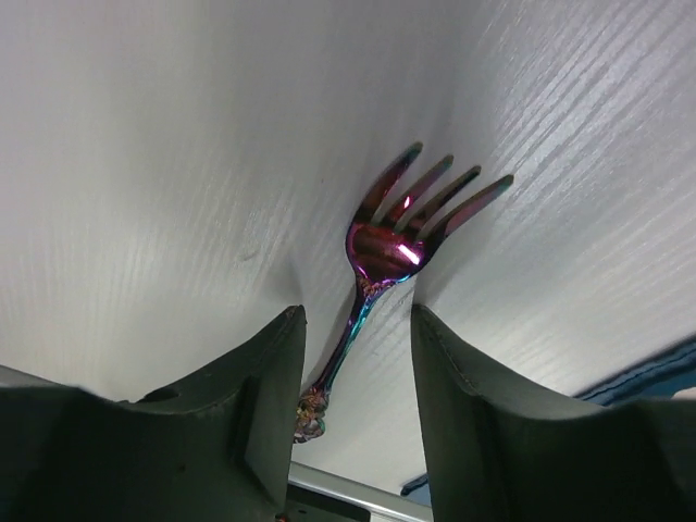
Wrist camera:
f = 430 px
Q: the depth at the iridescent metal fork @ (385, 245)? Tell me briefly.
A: Seen from the camera, the iridescent metal fork @ (385, 245) lies at a depth of 12.4 centimeters.
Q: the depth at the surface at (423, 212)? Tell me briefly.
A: Seen from the camera, the surface at (423, 212) lies at a depth of 11.6 centimeters.
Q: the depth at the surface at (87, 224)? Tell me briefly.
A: Seen from the camera, the surface at (87, 224) lies at a depth of 14.2 centimeters.
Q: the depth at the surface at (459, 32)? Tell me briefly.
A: Seen from the camera, the surface at (459, 32) lies at a depth of 8.6 centimeters.
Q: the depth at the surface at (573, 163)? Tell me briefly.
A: Seen from the camera, the surface at (573, 163) lies at a depth of 10.1 centimeters.
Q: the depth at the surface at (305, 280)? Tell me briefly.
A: Seen from the camera, the surface at (305, 280) lies at a depth of 14.4 centimeters.
